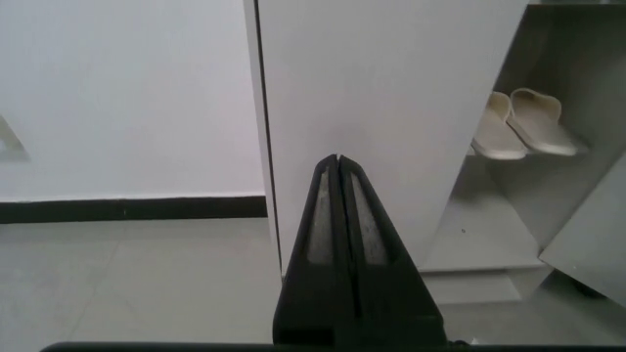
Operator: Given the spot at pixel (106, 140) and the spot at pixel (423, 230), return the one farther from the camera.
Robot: The spot at pixel (106, 140).
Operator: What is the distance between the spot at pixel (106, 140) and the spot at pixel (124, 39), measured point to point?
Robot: About 0.214 metres.
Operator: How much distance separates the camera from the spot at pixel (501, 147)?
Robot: About 0.423 metres.
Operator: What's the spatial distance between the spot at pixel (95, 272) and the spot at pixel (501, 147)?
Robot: About 0.776 metres.
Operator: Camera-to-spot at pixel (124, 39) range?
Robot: About 0.505 metres.
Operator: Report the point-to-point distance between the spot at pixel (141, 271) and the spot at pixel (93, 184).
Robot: About 0.217 metres.
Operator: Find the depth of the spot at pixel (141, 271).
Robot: About 0.661 metres.
